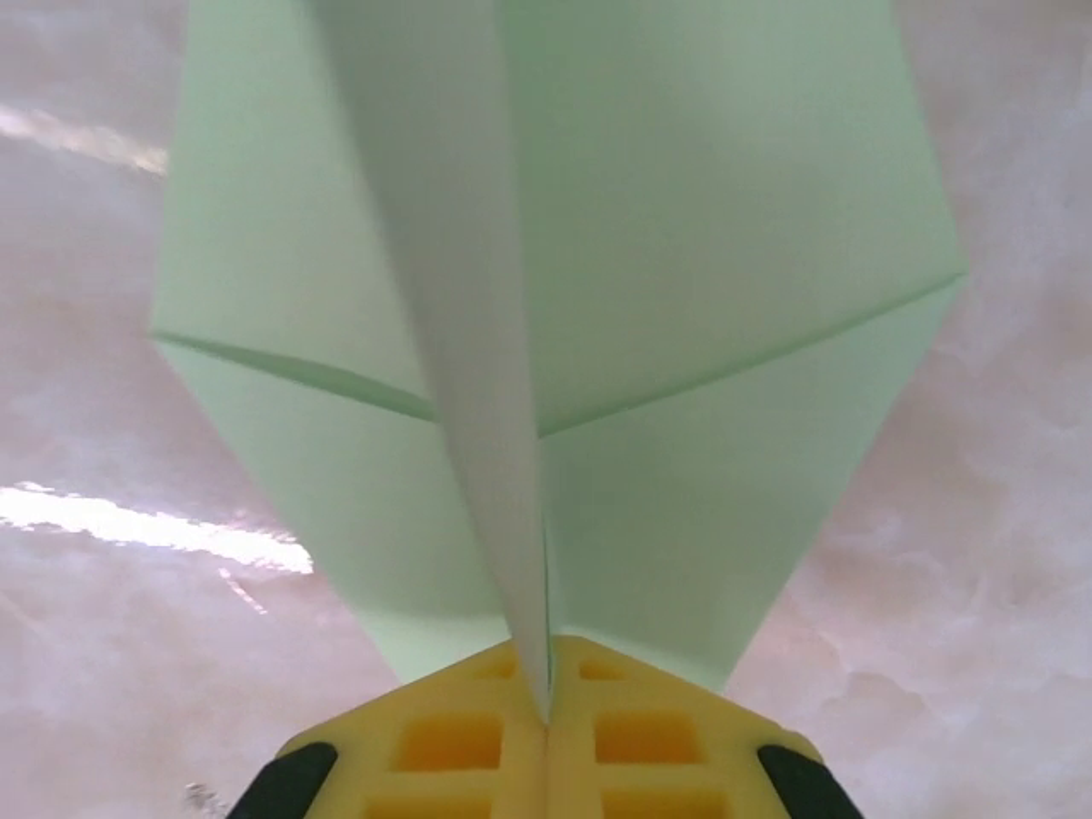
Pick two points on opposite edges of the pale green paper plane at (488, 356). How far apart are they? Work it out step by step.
Physical size ≈ 11.2 cm
Endpoints: (168, 356), (920, 356)
Size in pixels = 920 − 168 = 752 px
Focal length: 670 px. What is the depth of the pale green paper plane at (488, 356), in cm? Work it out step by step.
Depth = focal length × physical size ÷ size in pixels = 670 × 11.2 ÷ 752 = 10.0 cm
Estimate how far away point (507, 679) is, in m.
0.08
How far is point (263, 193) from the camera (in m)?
0.09
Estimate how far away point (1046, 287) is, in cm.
10.5
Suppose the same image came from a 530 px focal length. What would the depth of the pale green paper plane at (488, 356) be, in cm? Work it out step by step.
Depth = focal length × physical size ÷ size in pixels = 530 × 11.2 ÷ 752 = 7.9 cm
